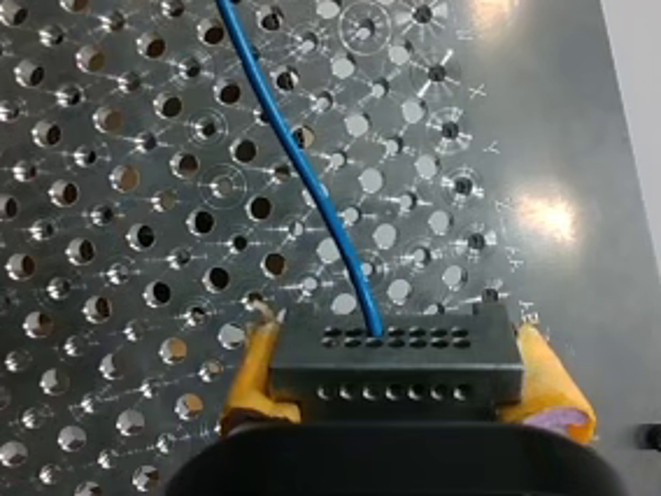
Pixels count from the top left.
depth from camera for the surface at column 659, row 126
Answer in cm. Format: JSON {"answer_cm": 25.1}
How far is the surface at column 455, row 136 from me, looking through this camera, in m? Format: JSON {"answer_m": 0.240}
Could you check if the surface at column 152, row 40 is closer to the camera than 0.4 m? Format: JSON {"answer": true}
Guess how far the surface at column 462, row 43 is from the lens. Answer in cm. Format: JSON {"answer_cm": 23.8}
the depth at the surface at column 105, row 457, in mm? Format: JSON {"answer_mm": 244}
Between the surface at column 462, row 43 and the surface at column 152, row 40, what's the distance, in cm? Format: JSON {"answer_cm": 10.4}
